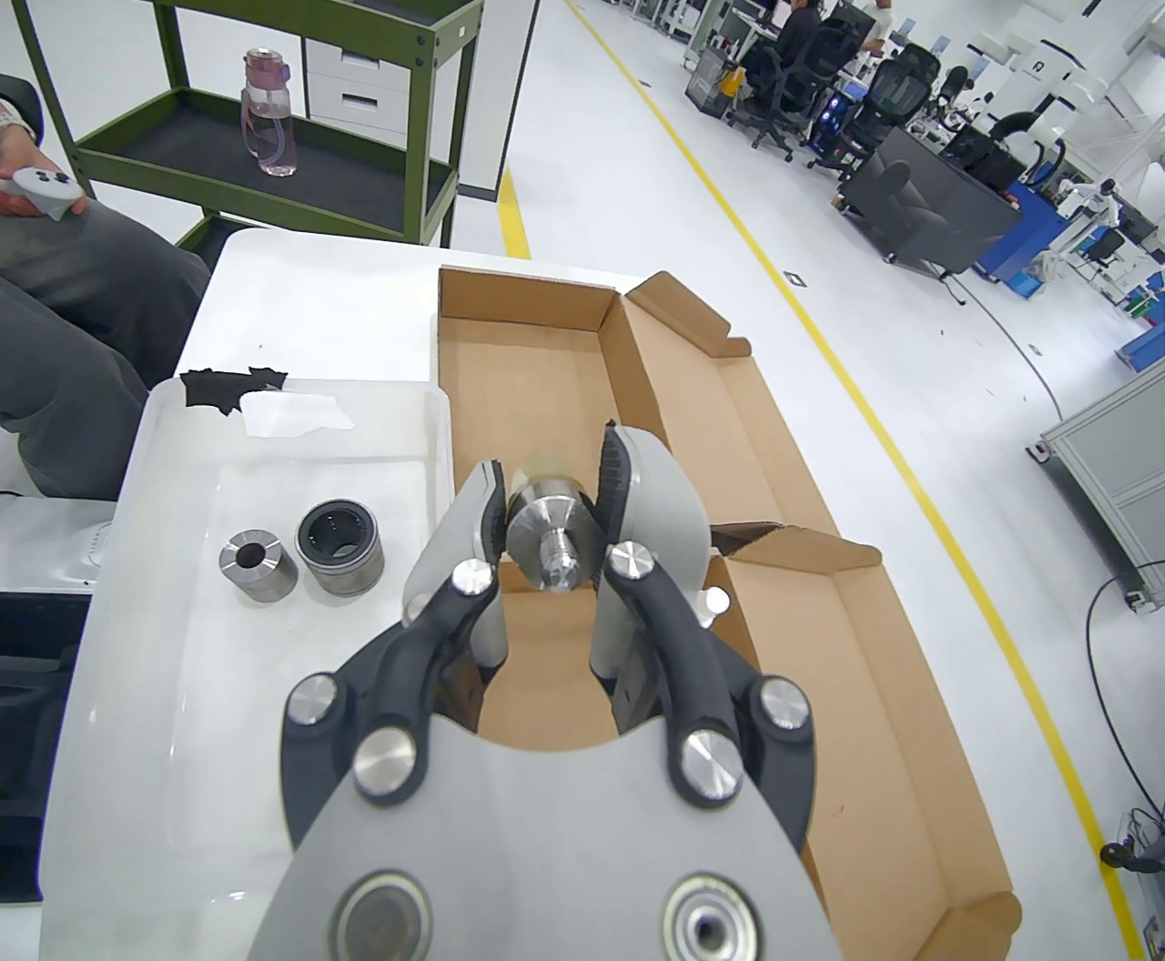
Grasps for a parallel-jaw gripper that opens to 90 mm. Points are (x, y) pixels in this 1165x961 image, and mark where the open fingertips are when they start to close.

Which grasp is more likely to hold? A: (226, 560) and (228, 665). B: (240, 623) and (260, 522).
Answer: B

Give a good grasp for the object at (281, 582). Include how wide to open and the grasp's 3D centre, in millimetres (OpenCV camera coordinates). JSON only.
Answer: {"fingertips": [[261, 626], [263, 518]], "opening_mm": 83, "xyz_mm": [-225, 78, 315]}

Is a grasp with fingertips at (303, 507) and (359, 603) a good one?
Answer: Yes

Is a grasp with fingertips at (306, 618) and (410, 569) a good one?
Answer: No

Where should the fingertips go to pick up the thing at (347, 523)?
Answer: [[289, 569], [392, 529]]

